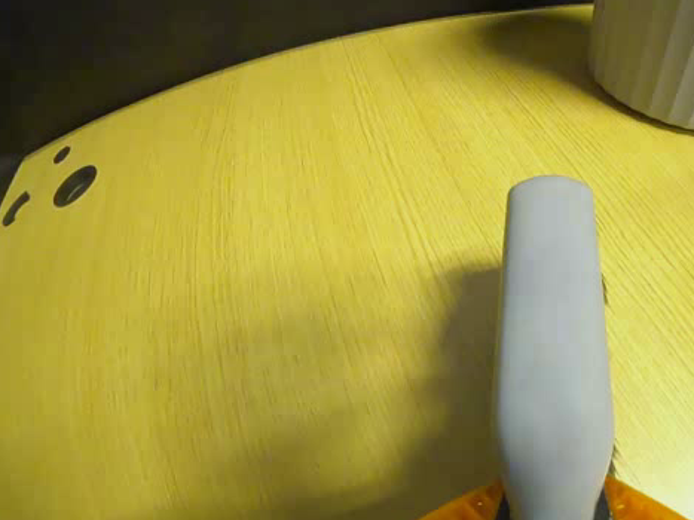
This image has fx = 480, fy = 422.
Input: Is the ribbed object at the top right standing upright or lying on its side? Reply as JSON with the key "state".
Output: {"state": "upright"}
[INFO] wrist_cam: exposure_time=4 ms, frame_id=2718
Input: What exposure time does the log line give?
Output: The log line gives an exposure time of 4 ms.
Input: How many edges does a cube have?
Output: Twelve edges
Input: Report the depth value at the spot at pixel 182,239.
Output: 29.3 cm.
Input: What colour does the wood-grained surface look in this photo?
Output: The wood-grained surface looks yellow.
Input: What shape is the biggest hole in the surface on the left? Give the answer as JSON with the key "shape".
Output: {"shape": "round"}
